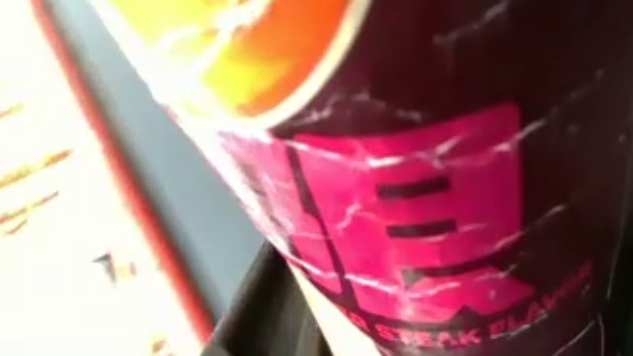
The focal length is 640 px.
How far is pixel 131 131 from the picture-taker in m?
0.32

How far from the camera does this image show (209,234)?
273mm

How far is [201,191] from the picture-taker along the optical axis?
0.29 m

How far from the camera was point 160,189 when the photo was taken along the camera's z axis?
0.29m

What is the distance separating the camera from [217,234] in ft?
0.89

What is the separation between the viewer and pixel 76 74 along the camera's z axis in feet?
1.17

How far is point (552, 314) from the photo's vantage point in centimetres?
7.9

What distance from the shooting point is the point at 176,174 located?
0.30 metres

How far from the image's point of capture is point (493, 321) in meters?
0.08
